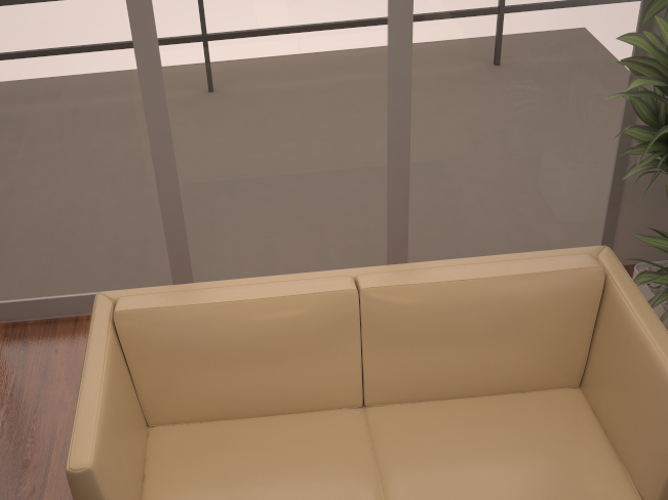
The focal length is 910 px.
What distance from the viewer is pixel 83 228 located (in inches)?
159

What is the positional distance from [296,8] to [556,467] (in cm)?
201

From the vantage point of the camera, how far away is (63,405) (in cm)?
375

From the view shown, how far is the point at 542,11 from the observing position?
379cm

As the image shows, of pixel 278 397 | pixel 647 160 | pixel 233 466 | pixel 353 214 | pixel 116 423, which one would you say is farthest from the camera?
pixel 353 214

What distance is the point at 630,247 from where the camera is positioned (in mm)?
4466

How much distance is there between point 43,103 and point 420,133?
5.23 ft

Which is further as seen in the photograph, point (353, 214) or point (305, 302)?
point (353, 214)

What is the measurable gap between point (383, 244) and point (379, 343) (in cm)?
132

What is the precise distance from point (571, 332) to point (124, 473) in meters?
1.53

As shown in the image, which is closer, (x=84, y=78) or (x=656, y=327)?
(x=656, y=327)

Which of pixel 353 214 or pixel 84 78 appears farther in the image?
pixel 353 214

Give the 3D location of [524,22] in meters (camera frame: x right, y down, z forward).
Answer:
(0.76, -0.91, 3.81)

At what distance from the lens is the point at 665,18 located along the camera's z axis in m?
2.98

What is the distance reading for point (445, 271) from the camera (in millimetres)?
3030

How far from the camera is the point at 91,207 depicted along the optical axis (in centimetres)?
400

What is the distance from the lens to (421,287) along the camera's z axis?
296cm

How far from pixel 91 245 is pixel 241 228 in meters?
0.69

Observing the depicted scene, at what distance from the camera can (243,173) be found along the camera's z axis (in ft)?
13.1

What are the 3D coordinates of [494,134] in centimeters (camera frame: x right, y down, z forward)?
(69, -49, 405)

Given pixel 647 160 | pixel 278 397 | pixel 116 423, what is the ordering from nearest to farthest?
1. pixel 116 423
2. pixel 278 397
3. pixel 647 160

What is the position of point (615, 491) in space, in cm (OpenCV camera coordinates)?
(84, 73, 273)

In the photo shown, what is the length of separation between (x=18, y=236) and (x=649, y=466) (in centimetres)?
279
